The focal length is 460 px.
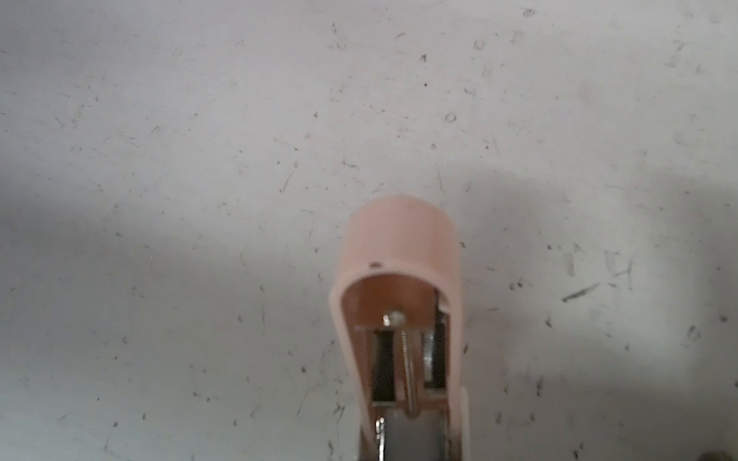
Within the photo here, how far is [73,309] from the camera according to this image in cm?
15.7

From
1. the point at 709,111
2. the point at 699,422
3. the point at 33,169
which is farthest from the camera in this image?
the point at 33,169

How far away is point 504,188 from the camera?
5.68 inches

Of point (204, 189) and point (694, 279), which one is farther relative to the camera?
point (204, 189)

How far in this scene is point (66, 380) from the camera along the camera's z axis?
15.1 cm

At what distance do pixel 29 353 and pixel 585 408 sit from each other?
17.0 cm

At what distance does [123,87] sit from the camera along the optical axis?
0.179 m

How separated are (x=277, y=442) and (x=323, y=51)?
0.404ft

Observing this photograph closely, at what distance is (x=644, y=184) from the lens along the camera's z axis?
0.137 m

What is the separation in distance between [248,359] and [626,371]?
109 mm

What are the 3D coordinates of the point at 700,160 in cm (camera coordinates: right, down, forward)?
(10.3, -2.0, 13.6)

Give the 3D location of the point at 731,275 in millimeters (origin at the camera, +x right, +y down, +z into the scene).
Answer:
(105, 12, 126)

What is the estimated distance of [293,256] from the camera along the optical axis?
0.149 m

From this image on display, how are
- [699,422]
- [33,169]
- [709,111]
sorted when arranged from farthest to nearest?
[33,169]
[709,111]
[699,422]

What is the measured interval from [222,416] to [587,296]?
112 mm

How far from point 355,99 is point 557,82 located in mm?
69

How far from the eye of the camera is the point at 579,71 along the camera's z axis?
0.151m

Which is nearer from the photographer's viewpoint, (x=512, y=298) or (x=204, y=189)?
(x=512, y=298)

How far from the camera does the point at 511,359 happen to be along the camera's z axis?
0.131m

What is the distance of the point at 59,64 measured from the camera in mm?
188

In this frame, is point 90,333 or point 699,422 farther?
point 90,333

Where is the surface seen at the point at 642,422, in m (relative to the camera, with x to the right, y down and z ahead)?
(0.074, 0.048, 0.121)

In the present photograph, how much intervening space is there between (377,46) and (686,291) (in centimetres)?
12.5
